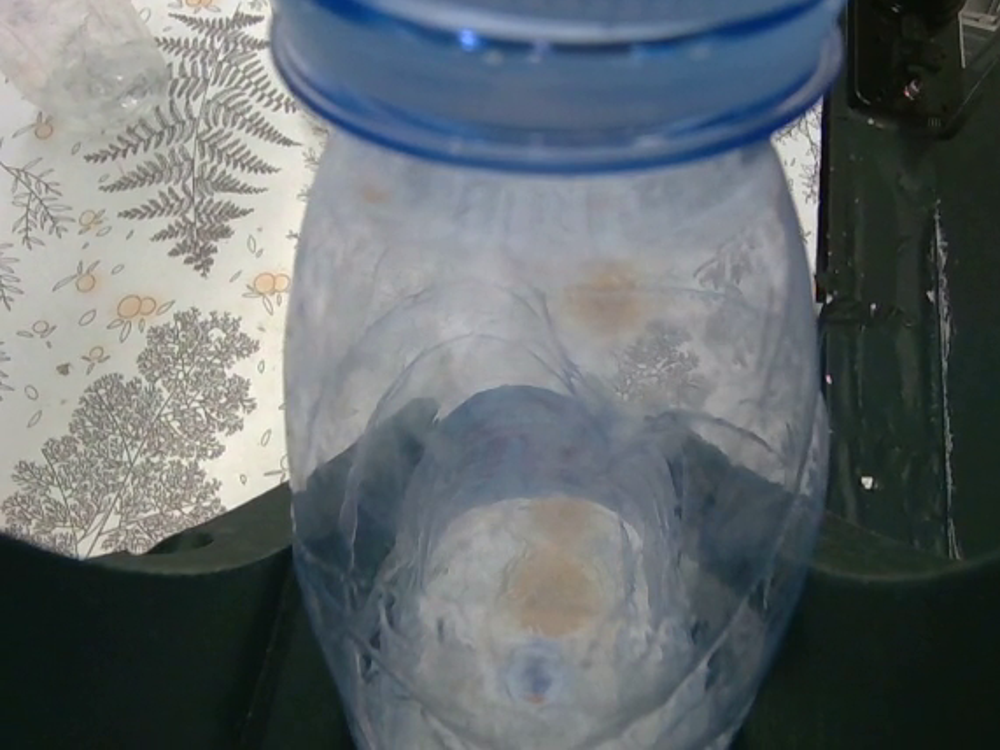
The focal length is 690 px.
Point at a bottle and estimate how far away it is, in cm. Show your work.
Pixel: (557, 120)
Edges: (288, 329), (815, 329)
Apparent span = 815 − 288 = 527 px
Actual span ≈ 25.6 cm
Distance from the camera = focal length × actual span ÷ apparent span = 690 × 25.6 ÷ 527 = 33.5 cm
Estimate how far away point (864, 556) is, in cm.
7.1
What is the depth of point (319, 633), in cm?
7.5
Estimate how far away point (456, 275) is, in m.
0.313
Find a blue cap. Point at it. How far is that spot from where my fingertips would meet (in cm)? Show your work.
Where the fingertips would meet: pixel (540, 419), depth ≈ 14.9 cm
Blue cap: pixel (547, 32), depth ≈ 35.6 cm
Ahead = object depth − fingertip depth = 35.6 − 14.9 = 20.7 cm
Right of the fingertips ≈ 0.2 cm
Down from the fingertips ≈ -17.6 cm
Distance = √(ahead² + right² + down²) = √(20.7² + 0.2² + (-17.6)²) = 27.2 cm
